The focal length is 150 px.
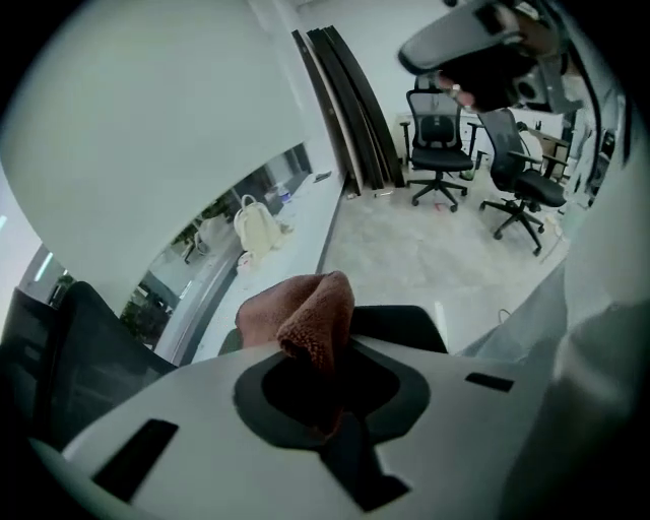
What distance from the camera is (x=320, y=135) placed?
1281mm

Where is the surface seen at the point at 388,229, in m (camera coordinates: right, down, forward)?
(0.539, -0.264, 1.215)

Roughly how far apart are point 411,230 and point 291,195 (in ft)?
3.410

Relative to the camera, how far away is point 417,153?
1.110m

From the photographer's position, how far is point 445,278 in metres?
0.798

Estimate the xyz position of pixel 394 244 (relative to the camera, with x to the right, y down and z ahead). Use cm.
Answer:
(53.1, -12.3, 109.2)

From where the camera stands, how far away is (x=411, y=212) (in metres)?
1.263

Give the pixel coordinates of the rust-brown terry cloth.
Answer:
(302,310)

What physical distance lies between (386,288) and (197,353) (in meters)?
1.026

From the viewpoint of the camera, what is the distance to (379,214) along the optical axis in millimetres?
1372

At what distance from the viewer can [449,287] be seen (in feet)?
2.478

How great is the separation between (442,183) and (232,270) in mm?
1894

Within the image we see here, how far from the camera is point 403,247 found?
1.048m

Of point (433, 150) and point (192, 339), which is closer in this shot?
point (192, 339)

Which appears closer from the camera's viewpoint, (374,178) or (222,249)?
(222,249)

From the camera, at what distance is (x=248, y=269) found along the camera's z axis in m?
0.690

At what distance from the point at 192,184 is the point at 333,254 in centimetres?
98.7

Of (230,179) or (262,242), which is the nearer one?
(230,179)
